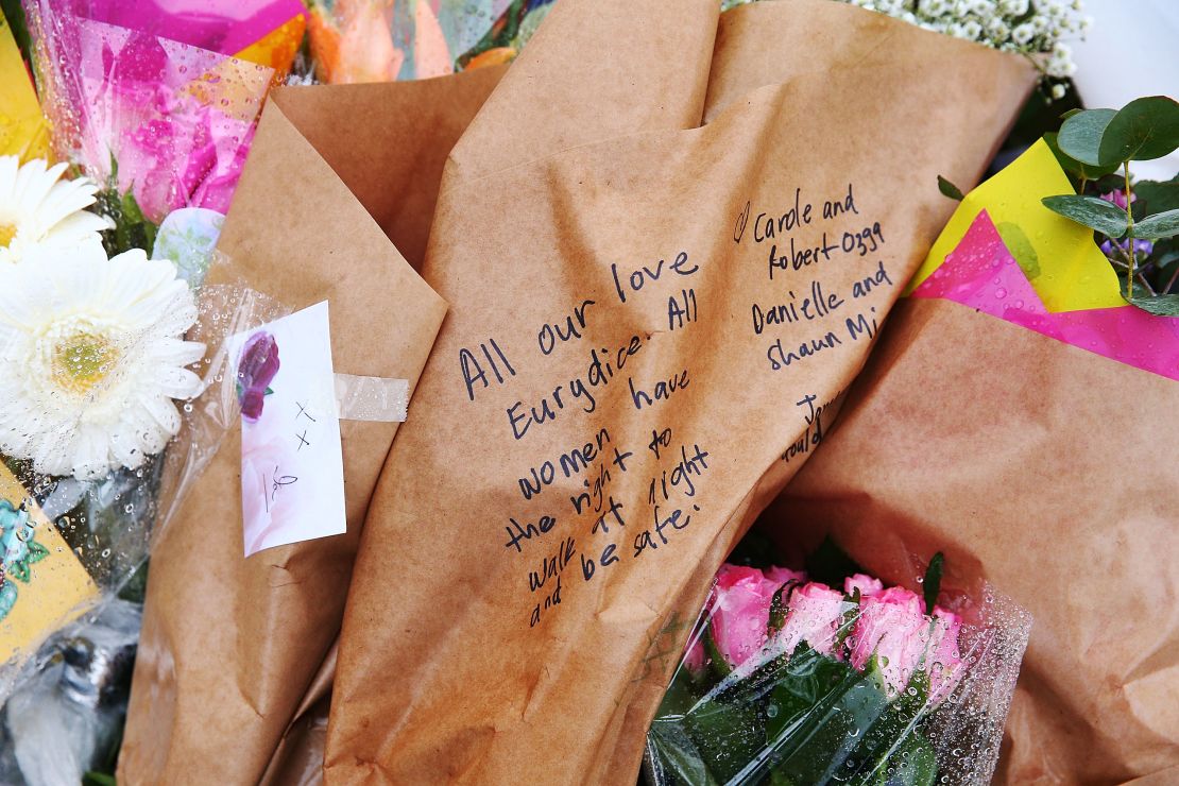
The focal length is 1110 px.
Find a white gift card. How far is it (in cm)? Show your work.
Position in the image: (289, 430)
Opposite edges: (287, 317), (291, 541)
Apparent span = sqrt((291 - 287)^2 + (541 - 317)^2) = 224 px
Real span: about 10.4 cm
Distance from the camera = focal length * real span / apparent span = 1110 * 10.4 / 224 = 51.5 cm
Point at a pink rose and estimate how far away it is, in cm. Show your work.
Position in the image: (740, 612)
Opposite edges: (698, 670), (770, 568)
Apparent span = sqrt((770 - 698)^2 + (670 - 568)^2) = 125 px
Real span: about 5.9 cm
Distance from the camera = focal length * real span / apparent span = 1110 * 5.9 / 125 = 52.4 cm
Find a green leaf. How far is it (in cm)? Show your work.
Position in the image: (1090, 212)
Opposite edges: (1041, 200), (1125, 224)
Apparent span = sqrt((1125 - 1041)^2 + (224 - 200)^2) = 87 px
Real span: about 4.0 cm
Distance from the camera = focal length * real span / apparent span = 1110 * 4.0 / 87 = 51.0 cm
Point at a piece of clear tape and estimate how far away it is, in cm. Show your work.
Position in the image: (372, 398)
Opposite edges: (336, 395), (408, 402)
Apparent span = sqrt((408 - 336)^2 + (402 - 395)^2) = 72 px
Real span: about 3.3 cm
Distance from the camera = focal length * real span / apparent span = 1110 * 3.3 / 72 = 50.9 cm
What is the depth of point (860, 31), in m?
0.55
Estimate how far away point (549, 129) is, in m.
0.52
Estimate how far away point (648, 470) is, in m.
0.49
